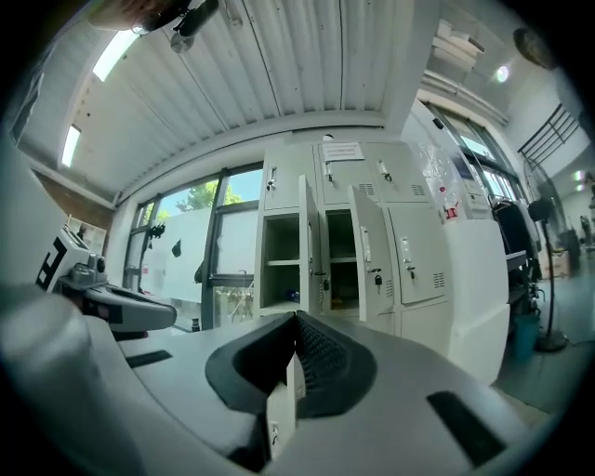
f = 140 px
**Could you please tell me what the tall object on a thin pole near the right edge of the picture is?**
It looks like a black standing fan on a round base.

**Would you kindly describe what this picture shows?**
A wide-angle view from a gripper shows a bank of pale grey metal lockers in a bright room with windows, a ribbed white ceiling and some equipment at the sides.

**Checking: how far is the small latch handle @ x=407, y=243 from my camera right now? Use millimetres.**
518 millimeters.

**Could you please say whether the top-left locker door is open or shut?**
It is shut.

